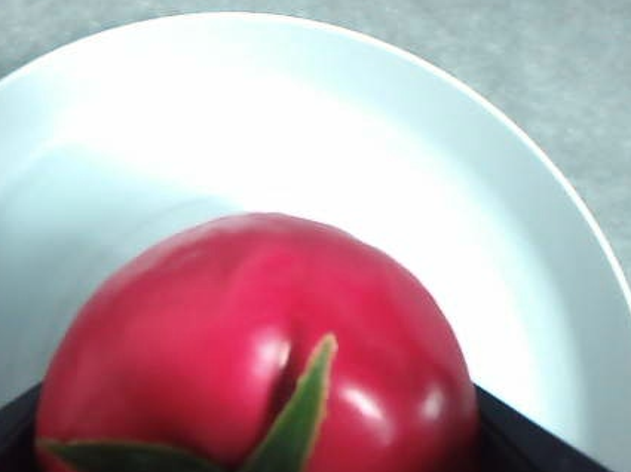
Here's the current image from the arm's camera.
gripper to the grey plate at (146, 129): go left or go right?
left
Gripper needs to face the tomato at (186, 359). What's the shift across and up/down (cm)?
1.1 left, then 1.8 up
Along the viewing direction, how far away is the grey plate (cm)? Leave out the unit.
17.5
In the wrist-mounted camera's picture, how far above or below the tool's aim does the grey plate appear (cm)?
3.5 up
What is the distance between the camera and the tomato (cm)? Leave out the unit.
10.0
